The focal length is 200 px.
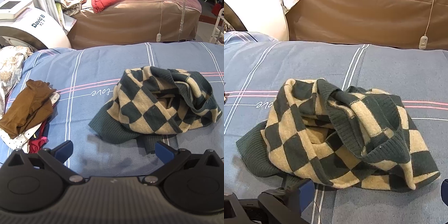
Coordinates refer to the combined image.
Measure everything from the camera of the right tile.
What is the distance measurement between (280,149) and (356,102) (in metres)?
0.151

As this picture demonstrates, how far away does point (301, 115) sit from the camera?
332mm

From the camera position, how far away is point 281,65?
53.1 centimetres

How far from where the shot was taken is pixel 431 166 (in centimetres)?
28.0

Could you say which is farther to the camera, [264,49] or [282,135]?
[264,49]

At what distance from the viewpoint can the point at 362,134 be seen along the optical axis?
0.275 metres

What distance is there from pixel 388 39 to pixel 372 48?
2.355 feet

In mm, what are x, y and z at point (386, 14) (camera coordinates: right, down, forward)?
(245, -539, 1006)

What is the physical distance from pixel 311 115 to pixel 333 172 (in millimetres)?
94

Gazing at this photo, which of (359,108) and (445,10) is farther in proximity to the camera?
(445,10)

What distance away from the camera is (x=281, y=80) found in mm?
497

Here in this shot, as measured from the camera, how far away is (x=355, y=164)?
0.977ft

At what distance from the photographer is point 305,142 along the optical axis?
0.995 feet

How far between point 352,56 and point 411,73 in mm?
152

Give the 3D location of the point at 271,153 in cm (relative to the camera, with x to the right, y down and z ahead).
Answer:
(-11.2, 6.7, 33.4)

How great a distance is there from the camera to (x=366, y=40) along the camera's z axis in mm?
1190
